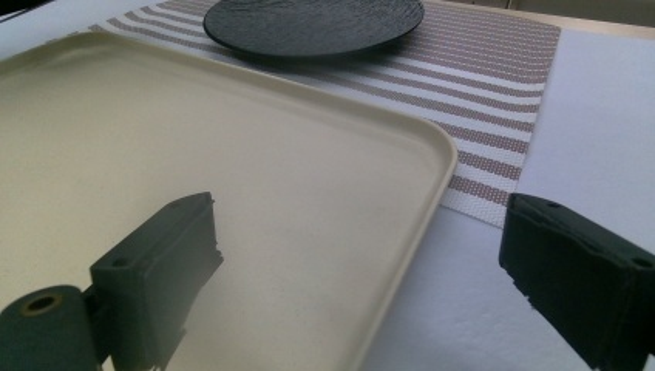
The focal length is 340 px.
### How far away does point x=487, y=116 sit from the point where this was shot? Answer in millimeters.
Approximately 224 millimeters.

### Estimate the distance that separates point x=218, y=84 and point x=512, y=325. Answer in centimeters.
Approximately 24.3 centimeters.

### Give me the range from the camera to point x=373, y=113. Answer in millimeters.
Estimated at 213 millimeters.

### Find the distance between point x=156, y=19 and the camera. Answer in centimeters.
38.4 centimeters, roughly.

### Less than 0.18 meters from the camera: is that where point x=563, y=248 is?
Yes

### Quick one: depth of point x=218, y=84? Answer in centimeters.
Its depth is about 26.0 centimeters.

